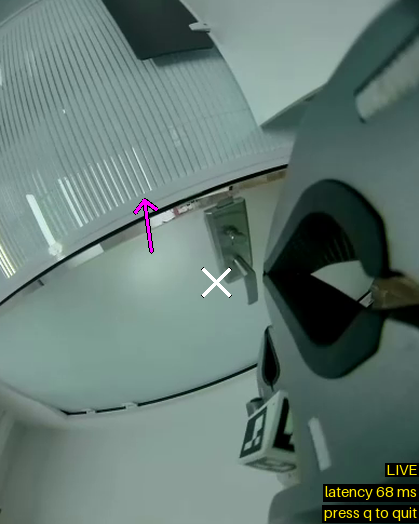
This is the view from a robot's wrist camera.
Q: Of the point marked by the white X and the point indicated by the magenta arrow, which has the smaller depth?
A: point indicated by the magenta arrow
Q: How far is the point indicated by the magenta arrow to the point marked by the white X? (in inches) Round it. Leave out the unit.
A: 13
